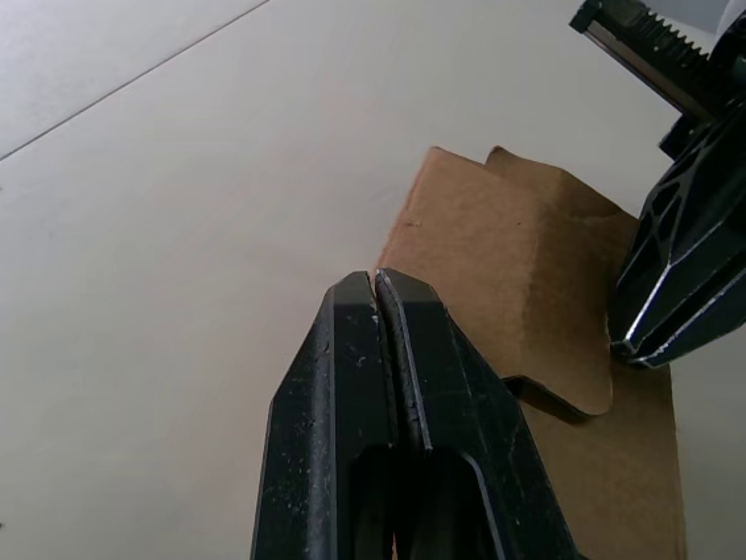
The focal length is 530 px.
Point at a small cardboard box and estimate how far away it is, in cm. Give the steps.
Pixel: (518, 246)
Edges: (442, 150), (679, 487)
Span in pixels = sqrt((679 - 442)**2 + (487 - 150)**2) = 412 px
Physical span ~ 8.9 cm
Distance = focal length * physical span / span in pixels = 530 * 8.9 / 412 = 11.4 cm
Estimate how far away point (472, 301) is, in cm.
10.4
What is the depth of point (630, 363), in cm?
10.7
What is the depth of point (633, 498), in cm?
9.0
